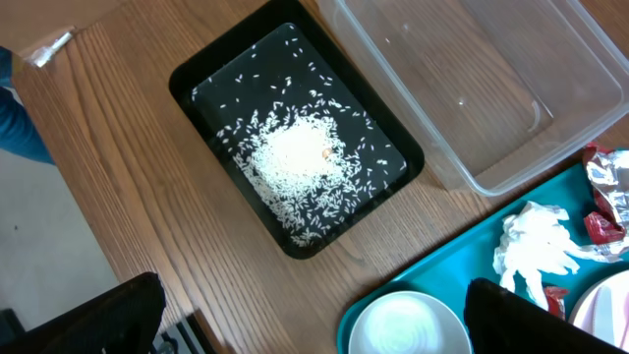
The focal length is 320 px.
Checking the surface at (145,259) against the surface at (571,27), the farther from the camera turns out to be the surface at (145,259).
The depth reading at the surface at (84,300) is 123 centimeters.
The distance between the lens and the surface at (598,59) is 31 centimeters.
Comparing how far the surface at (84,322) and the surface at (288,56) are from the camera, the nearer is the surface at (84,322).
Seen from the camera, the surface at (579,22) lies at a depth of 31 centimeters.
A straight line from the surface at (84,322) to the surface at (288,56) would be 39 centimeters long.
